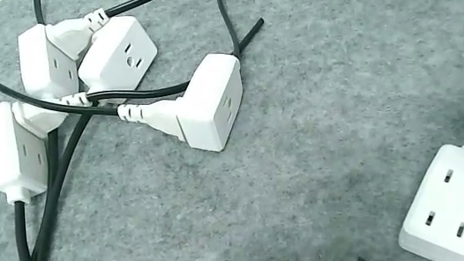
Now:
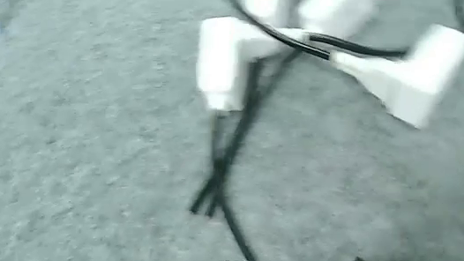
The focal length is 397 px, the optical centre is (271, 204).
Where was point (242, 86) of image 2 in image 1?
[40, 166]
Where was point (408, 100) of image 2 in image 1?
[196, 131]
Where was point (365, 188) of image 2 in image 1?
[186, 227]
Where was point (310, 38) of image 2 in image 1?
[92, 99]
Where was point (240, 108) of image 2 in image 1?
[43, 189]
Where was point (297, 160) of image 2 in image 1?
[116, 223]
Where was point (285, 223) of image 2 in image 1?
out of view
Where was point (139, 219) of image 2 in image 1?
out of view
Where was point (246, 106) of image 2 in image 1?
[49, 185]
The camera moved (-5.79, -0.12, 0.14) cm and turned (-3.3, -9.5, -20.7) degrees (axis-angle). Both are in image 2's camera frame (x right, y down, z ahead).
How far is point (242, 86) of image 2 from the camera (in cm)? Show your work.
Same point in image 1: (40, 166)
Lens distortion: small
With the camera's turn undone = (40, 166) rotated by (3.3, 9.5, 20.7) degrees = (147, 83)
Shift in x = 147 − 242 = -95 px
Pixels from centre = 147 − 271 = -124 px
Depth = (focal length × move right − pixels from centre × move ahead) ÷ shift = (397 × (-5.79) − (-124) × 0.14) ÷ (-95) = (-2298.63 − (-17.36)) ÷ (-95) = -2281.27 ÷ (-95) = 24.0 cm
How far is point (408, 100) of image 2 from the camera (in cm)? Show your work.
Same point in image 1: (196, 131)
Lens distortion: small
With the camera's turn undone = (196, 131) rotated by (3.3, 9.5, 20.7) degrees = (295, 98)
Shift in x = 295 − 408 = -113 px
Pixels from centre = 295 − 271 = 24 px
Depth = (focal length × move right − pixels from centre × move ahead) ÷ shift = (397 × (-5.79) − 24 × 0.14) ÷ (-113) = (-2298.63 − 3.36) ÷ (-113) = -2301.99 ÷ (-113) = 20.4 cm
